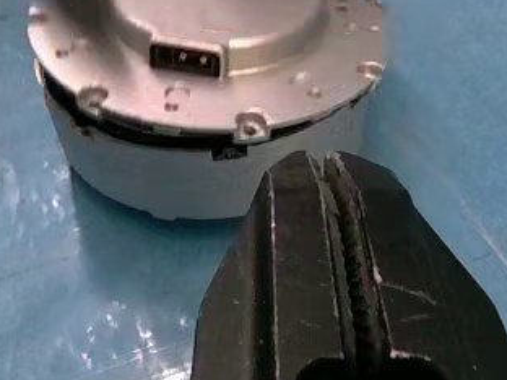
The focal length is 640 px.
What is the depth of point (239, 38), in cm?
14.8
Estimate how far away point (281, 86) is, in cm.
14.8
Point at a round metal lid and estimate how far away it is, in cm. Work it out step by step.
Pixel: (281, 41)
Endpoints: (30, 35), (387, 35)
Span in the image = 387 - 30 = 357 px
Actual span: about 8.8 cm
Depth = focal length * actual span / span in the image = 640 * 8.8 / 357 = 15.8 cm
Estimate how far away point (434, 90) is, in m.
0.210
